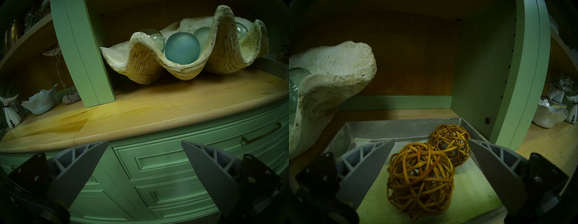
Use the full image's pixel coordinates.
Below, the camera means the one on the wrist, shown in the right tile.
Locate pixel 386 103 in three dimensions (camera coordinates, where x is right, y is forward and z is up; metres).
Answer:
(-0.169, 0.404, 0.027)

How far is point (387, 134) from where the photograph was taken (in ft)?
0.795

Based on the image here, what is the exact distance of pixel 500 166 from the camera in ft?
0.212

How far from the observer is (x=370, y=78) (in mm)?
155

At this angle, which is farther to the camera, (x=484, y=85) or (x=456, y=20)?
(x=456, y=20)

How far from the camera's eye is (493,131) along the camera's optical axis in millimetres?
212

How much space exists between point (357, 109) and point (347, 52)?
26.2cm

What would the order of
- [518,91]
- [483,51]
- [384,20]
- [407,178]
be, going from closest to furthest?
[407,178] → [518,91] → [483,51] → [384,20]

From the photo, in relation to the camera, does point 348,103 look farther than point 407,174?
Yes

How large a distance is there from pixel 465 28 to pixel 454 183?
1.413ft

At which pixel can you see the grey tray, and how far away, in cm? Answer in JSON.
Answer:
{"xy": [398, 127], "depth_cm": 24.2}

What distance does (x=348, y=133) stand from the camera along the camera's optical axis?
212 millimetres

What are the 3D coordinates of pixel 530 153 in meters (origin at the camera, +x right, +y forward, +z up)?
(0.245, 0.229, -0.106)

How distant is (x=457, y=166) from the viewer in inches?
6.96

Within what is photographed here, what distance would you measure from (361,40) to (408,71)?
188 mm

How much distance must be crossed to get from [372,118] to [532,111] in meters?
0.431

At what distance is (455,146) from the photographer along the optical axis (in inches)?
6.28

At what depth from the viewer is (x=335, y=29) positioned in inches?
10.66
